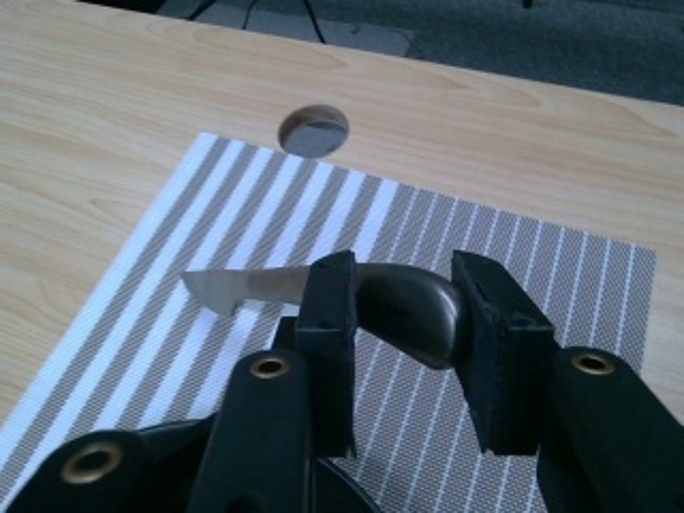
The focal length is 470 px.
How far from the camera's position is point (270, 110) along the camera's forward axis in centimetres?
33.6

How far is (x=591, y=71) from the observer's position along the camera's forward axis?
1158mm

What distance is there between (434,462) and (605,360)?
16.8cm

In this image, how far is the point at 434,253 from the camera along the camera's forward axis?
266mm

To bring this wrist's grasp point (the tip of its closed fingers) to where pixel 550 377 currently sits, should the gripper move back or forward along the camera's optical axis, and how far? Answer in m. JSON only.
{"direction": "back", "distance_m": 0.042}

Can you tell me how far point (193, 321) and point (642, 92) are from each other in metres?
1.256

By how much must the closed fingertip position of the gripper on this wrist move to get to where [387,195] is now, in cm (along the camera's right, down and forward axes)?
(1.5, -4.4, 17.7)

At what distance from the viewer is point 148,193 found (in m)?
0.315

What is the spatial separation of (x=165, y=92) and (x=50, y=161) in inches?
3.76

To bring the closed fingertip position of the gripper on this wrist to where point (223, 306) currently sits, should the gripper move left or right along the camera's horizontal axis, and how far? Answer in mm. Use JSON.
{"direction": "left", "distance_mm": 79}

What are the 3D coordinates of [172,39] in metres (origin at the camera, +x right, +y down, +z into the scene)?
(-0.140, -0.180, 0.389)

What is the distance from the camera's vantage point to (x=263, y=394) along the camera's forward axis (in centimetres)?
6.5

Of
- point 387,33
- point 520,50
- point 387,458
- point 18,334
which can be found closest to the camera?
point 387,458

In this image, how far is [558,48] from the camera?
3.963ft

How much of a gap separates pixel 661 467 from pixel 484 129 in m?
0.282

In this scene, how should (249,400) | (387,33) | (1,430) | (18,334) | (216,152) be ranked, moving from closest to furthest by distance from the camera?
(249,400) → (1,430) → (18,334) → (216,152) → (387,33)

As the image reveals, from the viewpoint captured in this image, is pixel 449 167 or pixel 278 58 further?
pixel 278 58

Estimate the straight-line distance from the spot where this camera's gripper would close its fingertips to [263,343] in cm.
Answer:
16.0

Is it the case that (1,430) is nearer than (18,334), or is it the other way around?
(1,430)

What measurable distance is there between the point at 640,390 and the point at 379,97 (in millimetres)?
297

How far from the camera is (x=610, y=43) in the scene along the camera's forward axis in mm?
1192

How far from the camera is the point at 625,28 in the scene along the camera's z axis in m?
1.209

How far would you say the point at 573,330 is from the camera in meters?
0.236

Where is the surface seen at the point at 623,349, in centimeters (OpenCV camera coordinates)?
(14.2, 4.7, 22.8)

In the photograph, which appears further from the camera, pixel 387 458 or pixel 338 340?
pixel 387 458

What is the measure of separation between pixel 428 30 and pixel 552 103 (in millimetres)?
1138

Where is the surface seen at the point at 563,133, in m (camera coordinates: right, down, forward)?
(0.143, -0.079, 0.293)
